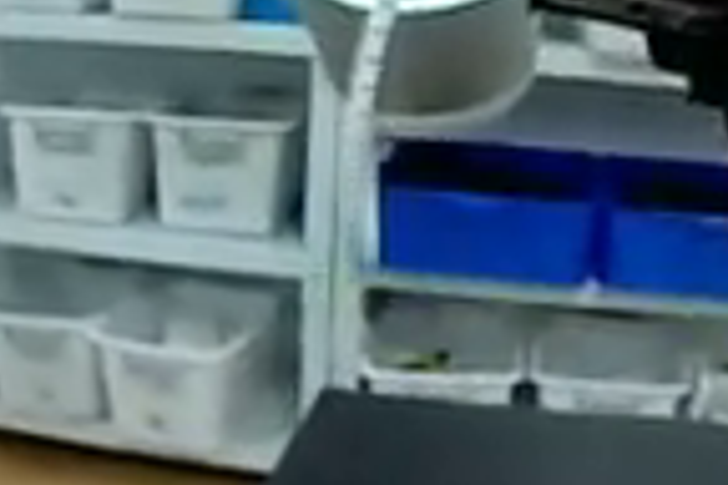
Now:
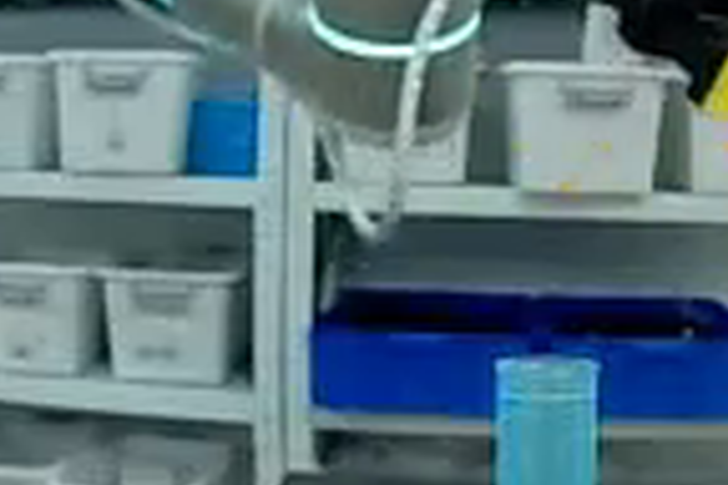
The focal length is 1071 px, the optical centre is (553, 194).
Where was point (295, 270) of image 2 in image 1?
[350, 127]
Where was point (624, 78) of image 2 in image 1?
out of view
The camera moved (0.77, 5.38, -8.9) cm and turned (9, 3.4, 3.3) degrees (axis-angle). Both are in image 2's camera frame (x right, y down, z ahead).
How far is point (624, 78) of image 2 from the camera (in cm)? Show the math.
Same point in image 1: out of view, so can't triangulate
Depth ~ 189.1 cm
